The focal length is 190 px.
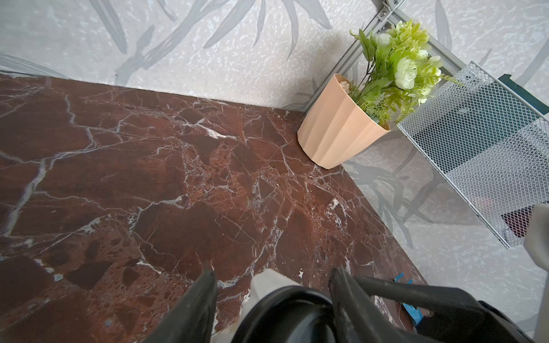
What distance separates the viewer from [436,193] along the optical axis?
1.868 ft

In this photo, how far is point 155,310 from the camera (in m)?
0.20

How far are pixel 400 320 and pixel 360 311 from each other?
1.543ft

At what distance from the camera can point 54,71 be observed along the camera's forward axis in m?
0.28

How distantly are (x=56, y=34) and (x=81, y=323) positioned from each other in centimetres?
33.8

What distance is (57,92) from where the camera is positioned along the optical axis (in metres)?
0.26

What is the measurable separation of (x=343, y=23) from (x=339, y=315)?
2.215 ft

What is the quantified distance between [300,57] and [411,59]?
276 mm

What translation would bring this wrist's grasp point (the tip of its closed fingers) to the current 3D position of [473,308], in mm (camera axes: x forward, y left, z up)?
(27, -127, -32)

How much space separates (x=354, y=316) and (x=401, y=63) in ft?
1.52

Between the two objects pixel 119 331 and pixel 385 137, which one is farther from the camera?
pixel 385 137

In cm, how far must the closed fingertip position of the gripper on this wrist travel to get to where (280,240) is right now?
25.2

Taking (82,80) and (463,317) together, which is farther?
(82,80)

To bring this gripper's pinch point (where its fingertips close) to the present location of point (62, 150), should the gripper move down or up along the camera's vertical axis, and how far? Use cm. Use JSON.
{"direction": "up", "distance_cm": 7.4}

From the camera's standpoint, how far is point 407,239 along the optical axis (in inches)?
24.86

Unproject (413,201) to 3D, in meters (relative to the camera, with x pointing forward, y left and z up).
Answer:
(0.609, -0.445, -0.090)

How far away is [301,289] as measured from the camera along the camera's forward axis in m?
0.10

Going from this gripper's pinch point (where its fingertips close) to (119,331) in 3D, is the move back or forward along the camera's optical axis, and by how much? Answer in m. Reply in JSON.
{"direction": "forward", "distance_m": 0.081}

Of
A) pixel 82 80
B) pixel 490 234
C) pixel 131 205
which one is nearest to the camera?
pixel 131 205

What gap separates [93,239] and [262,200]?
235 millimetres

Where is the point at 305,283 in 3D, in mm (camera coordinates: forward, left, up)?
(318, -53, -174)

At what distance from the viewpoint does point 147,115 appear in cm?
32.6

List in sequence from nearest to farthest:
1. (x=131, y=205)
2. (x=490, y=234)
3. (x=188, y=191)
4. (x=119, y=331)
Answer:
(x=119, y=331)
(x=131, y=205)
(x=188, y=191)
(x=490, y=234)

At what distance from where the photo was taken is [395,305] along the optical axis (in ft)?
1.35

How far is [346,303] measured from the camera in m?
0.07

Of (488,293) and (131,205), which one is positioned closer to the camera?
(131,205)

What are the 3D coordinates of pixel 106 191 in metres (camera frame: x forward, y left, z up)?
(0.231, 0.201, -0.023)
